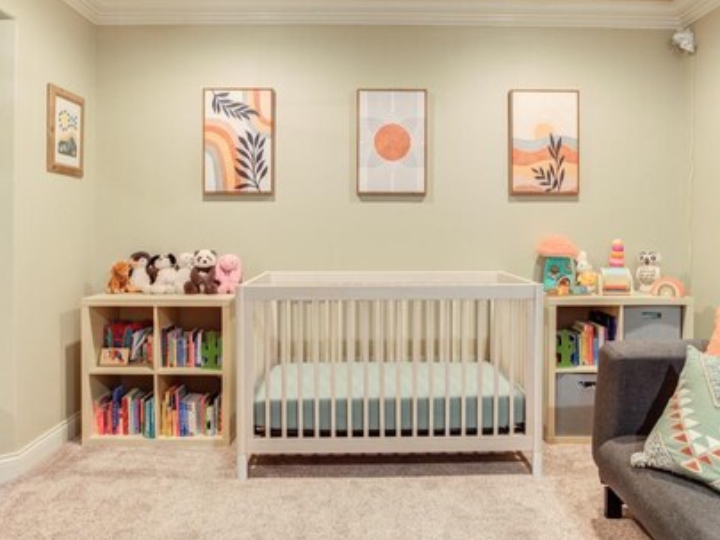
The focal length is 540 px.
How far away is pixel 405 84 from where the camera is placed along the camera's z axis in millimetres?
3021

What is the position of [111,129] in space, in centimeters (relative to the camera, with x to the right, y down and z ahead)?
(-142, -81, 306)

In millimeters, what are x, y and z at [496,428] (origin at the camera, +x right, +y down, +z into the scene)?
(612, 703, 2457)

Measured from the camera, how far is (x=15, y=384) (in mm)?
2444

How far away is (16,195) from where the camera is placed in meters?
2.37

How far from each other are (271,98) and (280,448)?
184cm

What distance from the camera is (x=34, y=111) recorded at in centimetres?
248

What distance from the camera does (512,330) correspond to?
2.56 m

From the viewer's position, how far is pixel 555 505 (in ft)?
7.32

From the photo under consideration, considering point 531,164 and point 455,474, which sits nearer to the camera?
point 455,474

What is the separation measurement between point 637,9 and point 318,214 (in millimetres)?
2158

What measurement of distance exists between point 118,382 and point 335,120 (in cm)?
190

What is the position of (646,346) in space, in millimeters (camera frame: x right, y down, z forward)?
(1057, 279, 1998)

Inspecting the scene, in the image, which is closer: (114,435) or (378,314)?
(378,314)

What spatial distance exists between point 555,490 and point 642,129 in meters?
2.06

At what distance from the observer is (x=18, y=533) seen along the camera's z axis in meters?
2.06

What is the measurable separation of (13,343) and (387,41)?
7.88 feet

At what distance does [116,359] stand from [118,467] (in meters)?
0.54

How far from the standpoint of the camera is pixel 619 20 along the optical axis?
9.78 feet

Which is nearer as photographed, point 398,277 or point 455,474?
point 455,474

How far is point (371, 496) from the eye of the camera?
2310 millimetres
